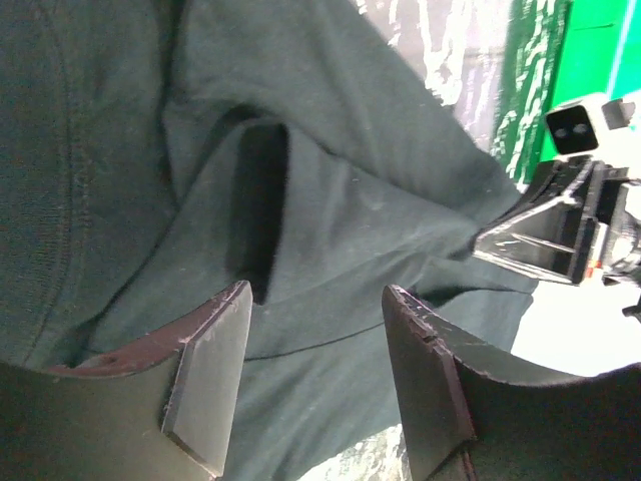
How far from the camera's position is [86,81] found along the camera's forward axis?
12.5 cm

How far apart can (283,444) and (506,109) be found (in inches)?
14.44

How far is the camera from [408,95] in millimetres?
257

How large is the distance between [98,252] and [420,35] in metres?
0.231

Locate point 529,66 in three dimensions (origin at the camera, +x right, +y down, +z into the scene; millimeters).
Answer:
(221, -189, 411)

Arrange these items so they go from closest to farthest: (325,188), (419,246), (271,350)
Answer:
(325,188), (271,350), (419,246)

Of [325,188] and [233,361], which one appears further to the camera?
[325,188]

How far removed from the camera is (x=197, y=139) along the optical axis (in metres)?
0.157

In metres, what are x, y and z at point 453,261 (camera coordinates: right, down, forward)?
(0.120, 0.015, 0.358)

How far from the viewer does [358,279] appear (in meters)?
0.266

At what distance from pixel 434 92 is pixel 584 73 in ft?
0.996

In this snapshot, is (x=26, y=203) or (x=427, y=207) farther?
(x=427, y=207)

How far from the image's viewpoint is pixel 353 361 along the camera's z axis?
0.282 m

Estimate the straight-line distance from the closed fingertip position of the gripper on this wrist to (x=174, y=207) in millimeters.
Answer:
68

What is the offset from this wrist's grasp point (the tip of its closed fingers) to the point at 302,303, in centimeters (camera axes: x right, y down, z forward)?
(-0.9, 1.5, 8.2)

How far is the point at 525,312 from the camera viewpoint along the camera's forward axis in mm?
667

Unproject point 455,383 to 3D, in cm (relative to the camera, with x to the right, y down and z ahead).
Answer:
(2.5, 2.6, 7.2)

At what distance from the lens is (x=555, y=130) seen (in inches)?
13.48

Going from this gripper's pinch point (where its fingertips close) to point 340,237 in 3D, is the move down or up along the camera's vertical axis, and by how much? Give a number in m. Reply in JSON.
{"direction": "up", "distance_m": 0.023}

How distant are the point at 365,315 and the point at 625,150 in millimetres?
254

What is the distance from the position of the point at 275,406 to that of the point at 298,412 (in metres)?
0.021

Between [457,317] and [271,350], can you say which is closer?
[271,350]

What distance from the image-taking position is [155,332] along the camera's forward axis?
9.4cm

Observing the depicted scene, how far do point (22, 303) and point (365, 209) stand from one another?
0.155m

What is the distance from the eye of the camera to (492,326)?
1.758 ft

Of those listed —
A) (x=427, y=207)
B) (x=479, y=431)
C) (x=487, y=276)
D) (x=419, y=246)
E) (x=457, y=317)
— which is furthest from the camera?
(x=487, y=276)

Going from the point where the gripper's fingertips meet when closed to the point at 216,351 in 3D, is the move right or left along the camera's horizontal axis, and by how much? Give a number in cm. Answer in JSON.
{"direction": "left", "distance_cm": 2.6}
